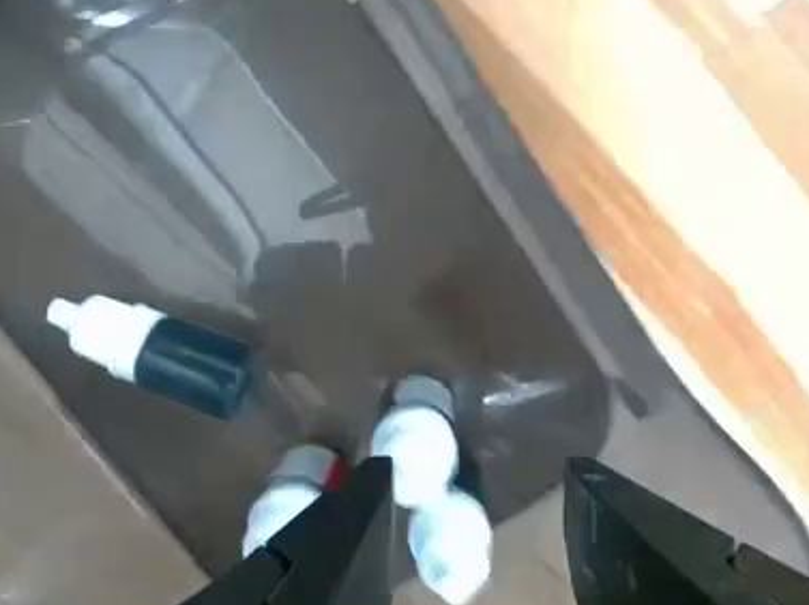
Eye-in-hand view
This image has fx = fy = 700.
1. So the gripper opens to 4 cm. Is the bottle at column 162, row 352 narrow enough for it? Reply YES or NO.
YES.
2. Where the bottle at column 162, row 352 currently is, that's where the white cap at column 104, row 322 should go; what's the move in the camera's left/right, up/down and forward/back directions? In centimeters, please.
1.4 cm right, then 0.7 cm down, then 0.1 cm back.
